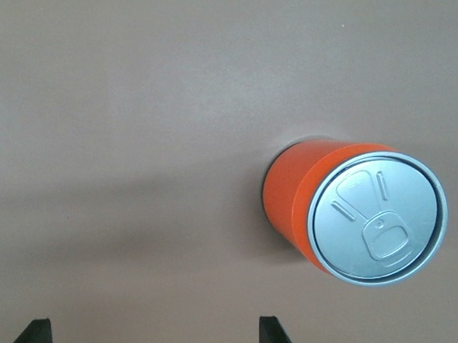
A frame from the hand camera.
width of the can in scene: 16.1 centimeters.
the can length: 25.1 centimeters.
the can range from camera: 40.8 centimeters.
